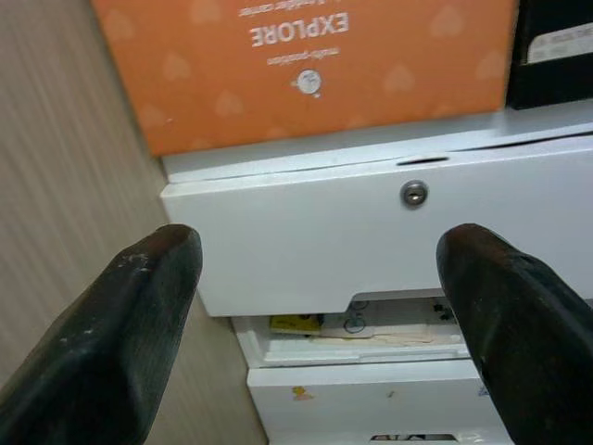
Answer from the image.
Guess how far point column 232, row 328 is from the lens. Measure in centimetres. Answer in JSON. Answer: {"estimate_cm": 47.1}
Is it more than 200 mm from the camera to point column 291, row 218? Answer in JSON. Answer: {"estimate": true}
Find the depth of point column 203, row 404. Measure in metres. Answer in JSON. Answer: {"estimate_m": 0.377}
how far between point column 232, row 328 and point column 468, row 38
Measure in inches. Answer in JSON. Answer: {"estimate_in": 15.4}
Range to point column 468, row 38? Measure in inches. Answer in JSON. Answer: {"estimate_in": 9.3}
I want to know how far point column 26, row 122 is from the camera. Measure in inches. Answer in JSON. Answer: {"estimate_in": 7.8}
